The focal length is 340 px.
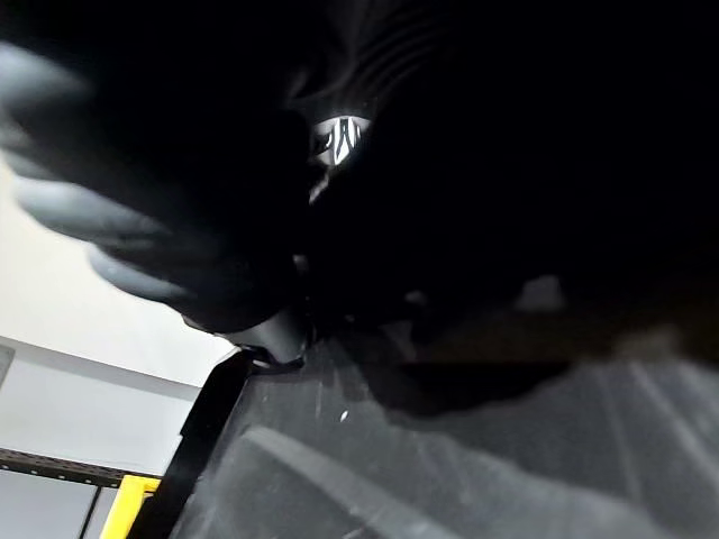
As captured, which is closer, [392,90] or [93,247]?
[93,247]

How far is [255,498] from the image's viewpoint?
9.9cm

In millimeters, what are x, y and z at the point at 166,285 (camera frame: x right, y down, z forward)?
(-33, 1, 62)

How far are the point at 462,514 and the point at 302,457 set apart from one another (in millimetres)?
48

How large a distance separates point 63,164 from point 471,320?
0.226 ft

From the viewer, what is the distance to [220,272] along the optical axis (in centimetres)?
6.3

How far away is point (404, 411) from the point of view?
0.242 ft

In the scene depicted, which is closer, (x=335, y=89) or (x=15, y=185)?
(x=15, y=185)

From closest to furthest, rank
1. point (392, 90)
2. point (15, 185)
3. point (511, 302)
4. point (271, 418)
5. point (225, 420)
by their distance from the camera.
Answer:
point (15, 185) → point (511, 302) → point (392, 90) → point (271, 418) → point (225, 420)

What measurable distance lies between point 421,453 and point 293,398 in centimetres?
4.9

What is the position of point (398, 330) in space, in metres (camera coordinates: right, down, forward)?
(0.012, 0.012, 0.082)

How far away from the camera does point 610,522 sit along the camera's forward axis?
45mm

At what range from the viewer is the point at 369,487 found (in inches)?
2.96

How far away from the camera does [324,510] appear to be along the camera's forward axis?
79 mm

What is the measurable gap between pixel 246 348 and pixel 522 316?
6.8cm

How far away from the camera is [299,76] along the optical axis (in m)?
0.050

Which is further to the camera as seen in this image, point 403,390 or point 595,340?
point 403,390

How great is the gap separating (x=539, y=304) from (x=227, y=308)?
0.200ft

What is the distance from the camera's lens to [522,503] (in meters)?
0.053

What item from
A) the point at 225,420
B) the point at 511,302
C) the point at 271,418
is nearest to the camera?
the point at 511,302

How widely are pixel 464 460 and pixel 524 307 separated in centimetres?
3.0

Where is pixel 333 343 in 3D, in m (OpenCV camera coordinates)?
(-0.005, 0.017, 0.096)

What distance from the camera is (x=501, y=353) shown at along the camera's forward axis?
0.208 ft
